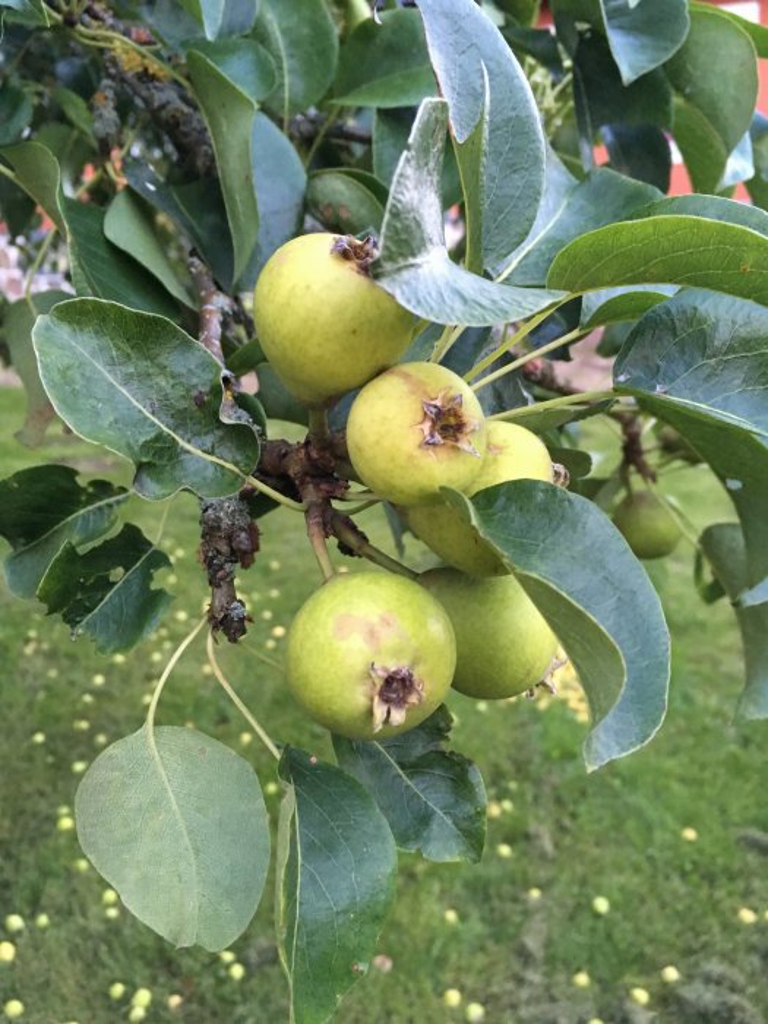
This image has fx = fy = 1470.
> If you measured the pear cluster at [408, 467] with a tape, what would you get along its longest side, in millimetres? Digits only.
113
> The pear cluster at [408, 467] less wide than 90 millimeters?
Yes
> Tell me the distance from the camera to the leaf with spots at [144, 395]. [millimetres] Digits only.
367
